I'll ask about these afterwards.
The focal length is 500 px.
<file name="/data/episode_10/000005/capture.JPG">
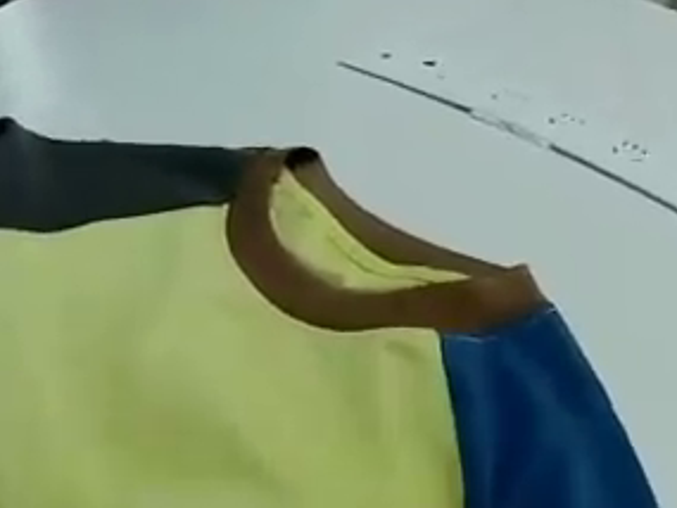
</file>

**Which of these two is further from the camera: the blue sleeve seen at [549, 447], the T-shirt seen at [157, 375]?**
The T-shirt

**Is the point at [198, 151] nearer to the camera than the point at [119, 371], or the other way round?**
The point at [119, 371]

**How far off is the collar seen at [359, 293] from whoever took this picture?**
17.7 centimetres

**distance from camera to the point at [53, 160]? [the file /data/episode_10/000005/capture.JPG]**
27.8 centimetres

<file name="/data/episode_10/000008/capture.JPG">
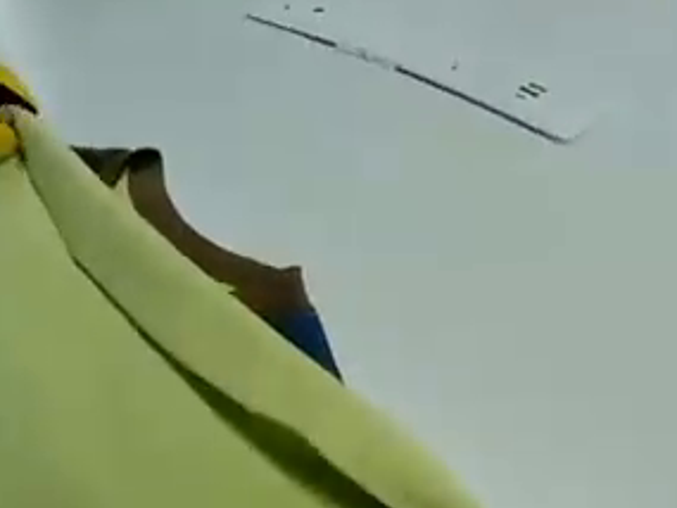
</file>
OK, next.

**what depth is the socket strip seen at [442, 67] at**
30.3 centimetres

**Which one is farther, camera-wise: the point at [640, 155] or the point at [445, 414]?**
The point at [640, 155]

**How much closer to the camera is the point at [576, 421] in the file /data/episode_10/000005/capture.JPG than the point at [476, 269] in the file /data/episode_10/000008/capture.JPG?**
5.5 centimetres

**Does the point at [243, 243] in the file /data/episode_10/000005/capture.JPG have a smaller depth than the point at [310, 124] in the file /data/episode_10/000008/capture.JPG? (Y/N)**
Y

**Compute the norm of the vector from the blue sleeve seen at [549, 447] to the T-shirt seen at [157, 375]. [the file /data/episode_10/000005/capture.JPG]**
12.3 centimetres

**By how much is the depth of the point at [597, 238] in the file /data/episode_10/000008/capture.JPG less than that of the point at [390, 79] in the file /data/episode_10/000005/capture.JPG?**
13.9 centimetres

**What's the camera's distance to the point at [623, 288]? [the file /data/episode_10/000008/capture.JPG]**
17.3 centimetres

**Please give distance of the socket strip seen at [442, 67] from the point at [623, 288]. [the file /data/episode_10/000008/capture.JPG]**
19.3 centimetres

